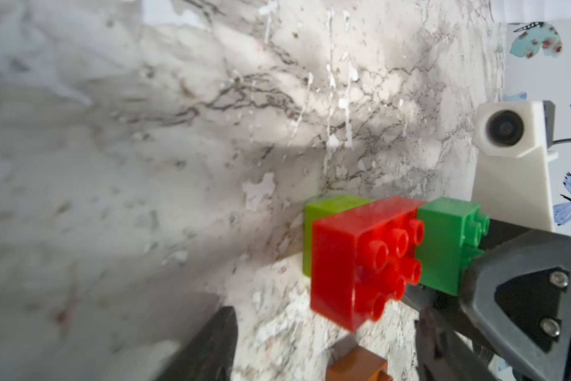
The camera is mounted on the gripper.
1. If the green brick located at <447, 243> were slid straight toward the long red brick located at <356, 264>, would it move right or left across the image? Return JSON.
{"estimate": "left"}
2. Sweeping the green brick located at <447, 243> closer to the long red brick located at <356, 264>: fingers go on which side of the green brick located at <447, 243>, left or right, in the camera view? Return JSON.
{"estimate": "right"}
